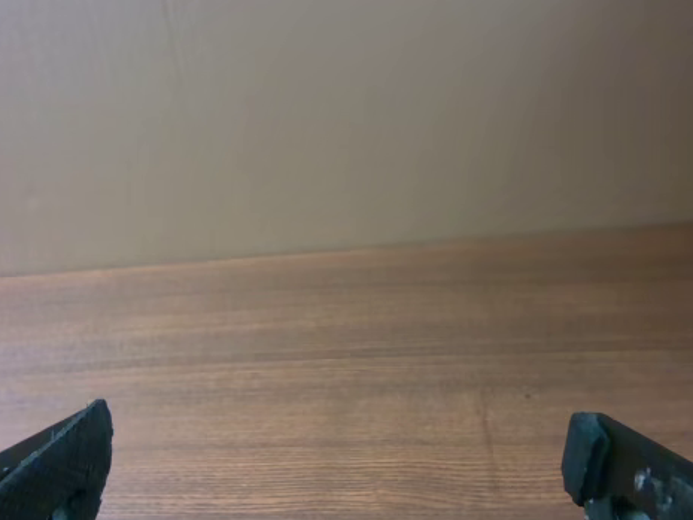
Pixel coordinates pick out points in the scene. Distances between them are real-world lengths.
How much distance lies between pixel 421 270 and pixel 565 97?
10.01 inches

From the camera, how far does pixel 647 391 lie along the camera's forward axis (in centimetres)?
35.3

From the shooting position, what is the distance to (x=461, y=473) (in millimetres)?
307

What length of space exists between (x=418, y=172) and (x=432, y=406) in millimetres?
315

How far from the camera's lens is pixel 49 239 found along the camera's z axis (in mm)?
653

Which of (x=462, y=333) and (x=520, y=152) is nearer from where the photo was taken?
(x=462, y=333)

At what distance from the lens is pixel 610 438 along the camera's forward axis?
0.277 ft

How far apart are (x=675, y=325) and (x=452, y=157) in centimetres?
29.0

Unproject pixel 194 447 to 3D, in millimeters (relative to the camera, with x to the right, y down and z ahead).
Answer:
(-110, 136, 349)

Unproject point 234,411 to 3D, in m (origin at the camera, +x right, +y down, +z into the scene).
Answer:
(-0.088, 0.119, 0.379)

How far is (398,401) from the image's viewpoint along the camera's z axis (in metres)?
0.370

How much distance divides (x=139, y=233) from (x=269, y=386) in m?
0.350

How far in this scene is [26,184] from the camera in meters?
0.618

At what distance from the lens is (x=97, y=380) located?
1.424 ft

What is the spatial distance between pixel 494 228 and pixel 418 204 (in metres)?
0.104

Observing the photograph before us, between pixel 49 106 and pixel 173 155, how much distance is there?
6.05 inches

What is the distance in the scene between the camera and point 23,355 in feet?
1.597

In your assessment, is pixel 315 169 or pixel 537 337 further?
pixel 315 169

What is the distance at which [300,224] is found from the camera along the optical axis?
2.059ft

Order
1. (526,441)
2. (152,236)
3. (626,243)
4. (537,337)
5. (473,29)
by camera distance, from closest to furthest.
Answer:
(526,441)
(537,337)
(473,29)
(626,243)
(152,236)

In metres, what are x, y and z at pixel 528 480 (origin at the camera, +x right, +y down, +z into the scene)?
(0.112, 0.136, 0.296)

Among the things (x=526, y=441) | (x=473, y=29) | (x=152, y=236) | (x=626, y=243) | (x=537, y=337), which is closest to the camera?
(x=526, y=441)

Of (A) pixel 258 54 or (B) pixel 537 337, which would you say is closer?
(B) pixel 537 337
